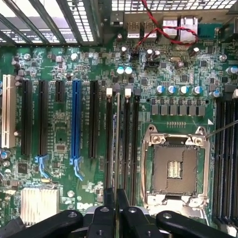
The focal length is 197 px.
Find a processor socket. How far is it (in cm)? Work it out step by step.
Pixel: (174, 168)
Opposite edges: (140, 169), (209, 172)
Size in pixels = √((209 - 140)² + (172 - 169)²) = 69 px
Real size ≈ 7.9 cm
Depth = focal length · real size / size in pixels = 197 · 7.9 / 69 = 22.6 cm
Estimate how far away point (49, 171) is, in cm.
24.1
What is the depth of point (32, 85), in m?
0.240
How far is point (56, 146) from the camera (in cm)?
24.0
